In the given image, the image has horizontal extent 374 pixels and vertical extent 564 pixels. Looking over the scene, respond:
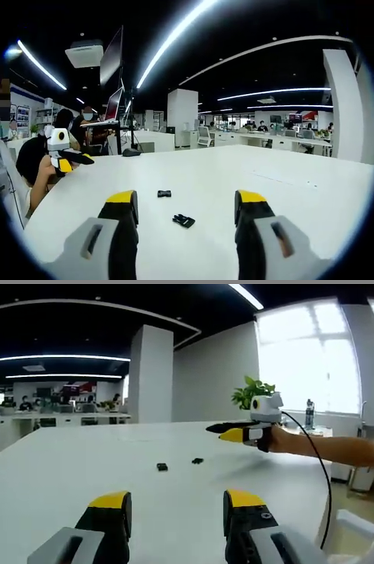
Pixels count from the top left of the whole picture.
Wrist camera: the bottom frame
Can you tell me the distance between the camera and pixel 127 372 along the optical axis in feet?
16.565

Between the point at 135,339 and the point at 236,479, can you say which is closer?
the point at 236,479

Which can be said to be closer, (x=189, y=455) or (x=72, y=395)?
(x=189, y=455)

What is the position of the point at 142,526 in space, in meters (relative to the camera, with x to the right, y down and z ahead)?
(-0.046, 0.114, 0.148)

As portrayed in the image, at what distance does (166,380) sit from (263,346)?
1951mm

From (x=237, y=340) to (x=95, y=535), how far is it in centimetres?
315.8

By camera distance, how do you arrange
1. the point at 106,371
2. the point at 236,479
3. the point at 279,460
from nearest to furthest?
1. the point at 236,479
2. the point at 279,460
3. the point at 106,371

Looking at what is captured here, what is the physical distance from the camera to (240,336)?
253.5 centimetres

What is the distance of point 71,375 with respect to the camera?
14.189 ft

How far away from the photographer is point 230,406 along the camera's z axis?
288.1cm

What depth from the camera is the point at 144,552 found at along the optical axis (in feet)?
0.360

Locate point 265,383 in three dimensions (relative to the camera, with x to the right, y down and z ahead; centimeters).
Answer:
(58.3, -29.2, 106.4)

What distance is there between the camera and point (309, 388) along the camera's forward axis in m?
1.793

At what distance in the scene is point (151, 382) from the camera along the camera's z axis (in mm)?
2929

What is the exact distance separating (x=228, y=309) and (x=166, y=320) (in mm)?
1253

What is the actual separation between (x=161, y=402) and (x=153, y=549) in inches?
120.54

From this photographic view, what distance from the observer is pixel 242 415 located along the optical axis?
2.681 metres

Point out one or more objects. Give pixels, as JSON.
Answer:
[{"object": "broad white table", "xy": [36, 478]}]
